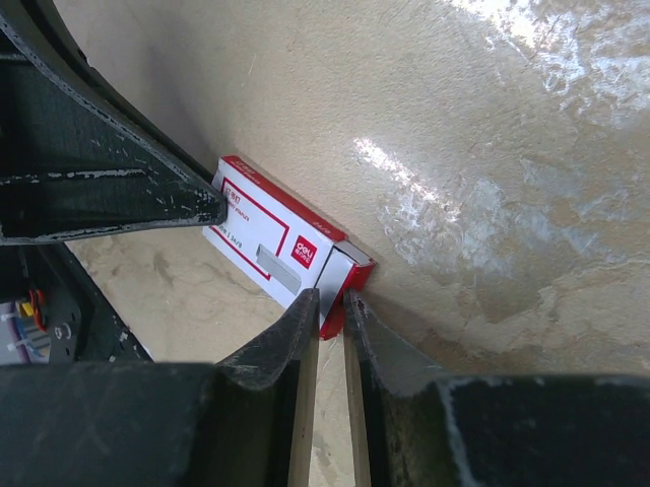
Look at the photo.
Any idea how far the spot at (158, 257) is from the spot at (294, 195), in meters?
0.115 m or so.
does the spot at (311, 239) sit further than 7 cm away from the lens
yes
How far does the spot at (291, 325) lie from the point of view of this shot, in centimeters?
Maybe 10.5 cm.
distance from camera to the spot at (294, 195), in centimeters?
The spot at (294, 195) sits about 16.5 cm away.
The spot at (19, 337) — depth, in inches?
The camera is 15.2 in from the spot at (19, 337).
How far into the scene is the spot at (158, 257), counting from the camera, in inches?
About 9.3 in.
